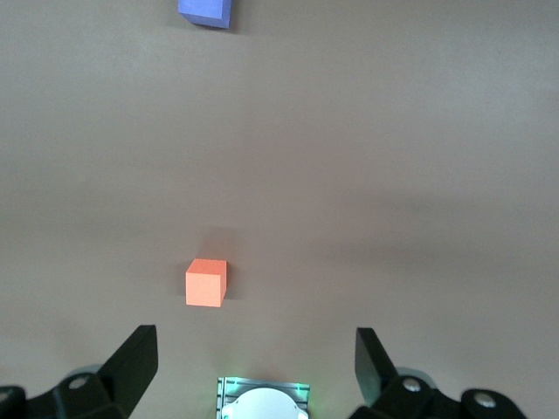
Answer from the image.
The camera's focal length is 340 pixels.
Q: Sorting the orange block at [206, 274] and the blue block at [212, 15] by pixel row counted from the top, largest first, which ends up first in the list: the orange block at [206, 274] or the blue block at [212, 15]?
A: The orange block
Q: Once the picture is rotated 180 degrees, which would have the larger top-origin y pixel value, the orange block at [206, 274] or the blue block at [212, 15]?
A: The blue block
